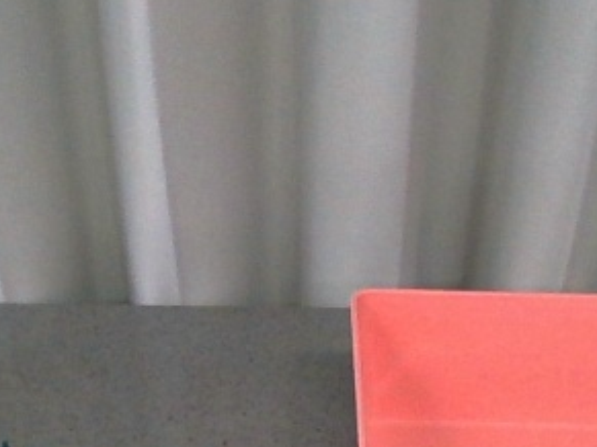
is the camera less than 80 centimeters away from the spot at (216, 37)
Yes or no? yes
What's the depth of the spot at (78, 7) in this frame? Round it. 65 centimeters
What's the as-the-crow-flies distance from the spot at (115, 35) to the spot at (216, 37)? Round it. 8 centimeters
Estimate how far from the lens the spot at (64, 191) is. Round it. 72 centimeters
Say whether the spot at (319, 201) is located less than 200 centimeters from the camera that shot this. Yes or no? yes
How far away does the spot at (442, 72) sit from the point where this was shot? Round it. 64 centimeters
